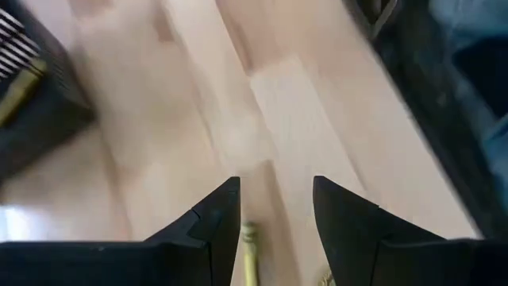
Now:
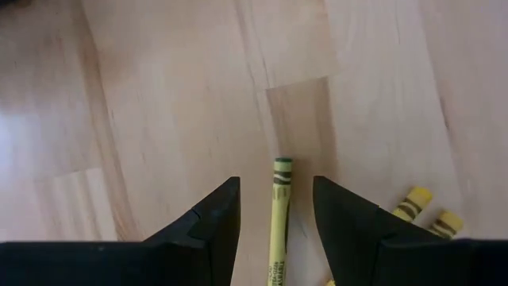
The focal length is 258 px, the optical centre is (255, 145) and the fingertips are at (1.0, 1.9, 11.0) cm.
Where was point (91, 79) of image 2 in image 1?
[113, 186]
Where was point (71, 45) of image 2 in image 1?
[100, 165]
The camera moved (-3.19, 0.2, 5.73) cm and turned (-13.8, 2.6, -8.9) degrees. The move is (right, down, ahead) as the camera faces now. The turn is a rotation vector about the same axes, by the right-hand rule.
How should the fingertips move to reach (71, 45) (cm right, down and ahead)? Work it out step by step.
In image 1: (100, 165)
Lens distortion: small, but the parallax is too slight for a reliable depth
Depth ≈ 13.8 cm
Right of the camera ≈ -10.0 cm
Down from the camera ≈ -5.4 cm
Offset = (right, down, depth) − fingertips = (-10.0, -5.4, 13.8) − (1.0, 1.9, 11.0) = (-11.0, -7.3, 2.8) cm
Would closing now pinch that exact spot? no
